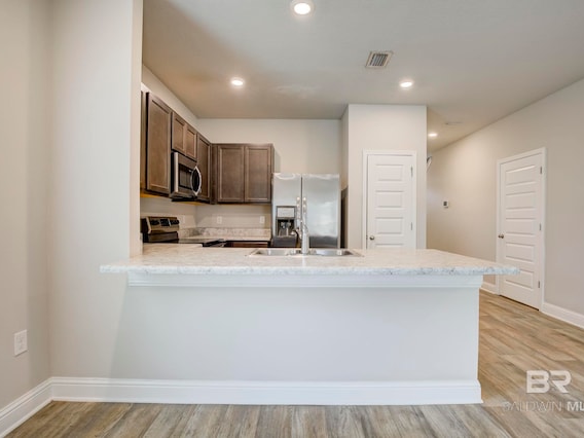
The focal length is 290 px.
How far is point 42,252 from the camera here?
5.96 ft

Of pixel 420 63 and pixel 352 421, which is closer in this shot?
pixel 352 421

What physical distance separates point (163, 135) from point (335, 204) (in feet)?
6.84

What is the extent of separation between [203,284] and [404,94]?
3.12 meters

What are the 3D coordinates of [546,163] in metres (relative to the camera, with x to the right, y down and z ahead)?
(3.11, -0.67, 3.49)

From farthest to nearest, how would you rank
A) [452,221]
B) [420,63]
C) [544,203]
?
[452,221]
[544,203]
[420,63]

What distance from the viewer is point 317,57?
8.81 ft

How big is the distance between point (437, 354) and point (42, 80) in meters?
2.92

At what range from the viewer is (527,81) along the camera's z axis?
3.08 metres

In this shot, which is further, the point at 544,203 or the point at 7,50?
the point at 544,203

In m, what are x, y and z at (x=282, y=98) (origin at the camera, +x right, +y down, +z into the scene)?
(-0.12, -1.50, 3.65)

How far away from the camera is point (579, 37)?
7.60 feet

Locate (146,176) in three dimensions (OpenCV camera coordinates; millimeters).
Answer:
(-1123, -329, 2306)

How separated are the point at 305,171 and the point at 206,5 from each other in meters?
2.67

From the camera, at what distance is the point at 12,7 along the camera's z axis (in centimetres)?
164

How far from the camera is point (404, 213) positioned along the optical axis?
3.77 m

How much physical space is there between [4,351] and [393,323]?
2.17 metres

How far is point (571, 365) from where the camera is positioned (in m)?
2.23

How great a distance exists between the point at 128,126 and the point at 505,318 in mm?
4159

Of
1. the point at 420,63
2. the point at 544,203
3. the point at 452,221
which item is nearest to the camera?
the point at 420,63

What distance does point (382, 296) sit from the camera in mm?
1796

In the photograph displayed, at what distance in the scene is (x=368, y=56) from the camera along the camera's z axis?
8.68 ft

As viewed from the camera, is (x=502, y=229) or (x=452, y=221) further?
(x=452, y=221)
